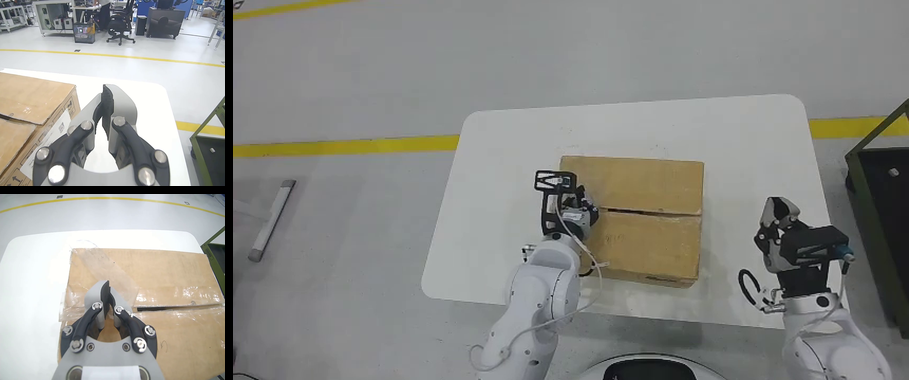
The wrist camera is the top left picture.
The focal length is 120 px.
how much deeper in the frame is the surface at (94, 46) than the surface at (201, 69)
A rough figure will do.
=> 2 ft
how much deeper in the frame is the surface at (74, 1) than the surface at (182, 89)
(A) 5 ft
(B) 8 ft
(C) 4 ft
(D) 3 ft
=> C
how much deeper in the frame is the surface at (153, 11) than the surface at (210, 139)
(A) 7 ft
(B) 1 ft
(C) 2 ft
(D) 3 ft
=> A
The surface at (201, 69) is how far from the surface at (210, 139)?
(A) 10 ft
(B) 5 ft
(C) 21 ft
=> B
